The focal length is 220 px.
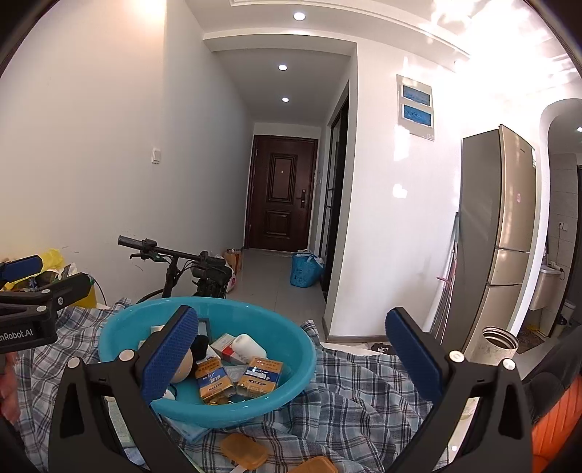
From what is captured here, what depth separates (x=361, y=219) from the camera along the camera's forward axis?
1467mm

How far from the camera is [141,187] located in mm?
1082

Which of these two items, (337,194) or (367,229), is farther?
(337,194)

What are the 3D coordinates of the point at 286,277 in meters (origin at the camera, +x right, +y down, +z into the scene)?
(-0.045, 0.473, 3.036)

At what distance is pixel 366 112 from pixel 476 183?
975 millimetres

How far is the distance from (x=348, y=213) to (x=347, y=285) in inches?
20.24

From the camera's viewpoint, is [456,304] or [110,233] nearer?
[110,233]

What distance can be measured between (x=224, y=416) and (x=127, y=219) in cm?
121.5

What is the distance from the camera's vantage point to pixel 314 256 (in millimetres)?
2850

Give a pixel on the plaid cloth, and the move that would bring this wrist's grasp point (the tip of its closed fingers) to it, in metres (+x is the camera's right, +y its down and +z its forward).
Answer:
[349, 393], offset (0.107, 0.234, 0.197)

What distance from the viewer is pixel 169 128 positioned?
1231mm

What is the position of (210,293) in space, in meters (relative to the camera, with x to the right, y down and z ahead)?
(-0.494, 0.311, 1.310)

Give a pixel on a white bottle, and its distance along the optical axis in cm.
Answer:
(249,348), 35.0 cm

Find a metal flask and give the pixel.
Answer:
(497,346)

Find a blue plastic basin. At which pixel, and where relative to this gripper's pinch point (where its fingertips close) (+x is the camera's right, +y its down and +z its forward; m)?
(291, 342), offset (0.002, 0.141, 0.243)

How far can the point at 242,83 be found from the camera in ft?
7.284

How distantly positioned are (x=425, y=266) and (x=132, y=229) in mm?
2027

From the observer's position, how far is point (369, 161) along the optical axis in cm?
138.4

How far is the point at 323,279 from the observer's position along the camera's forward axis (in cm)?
270.8

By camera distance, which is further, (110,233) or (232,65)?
(232,65)

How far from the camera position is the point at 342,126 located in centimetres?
225.5
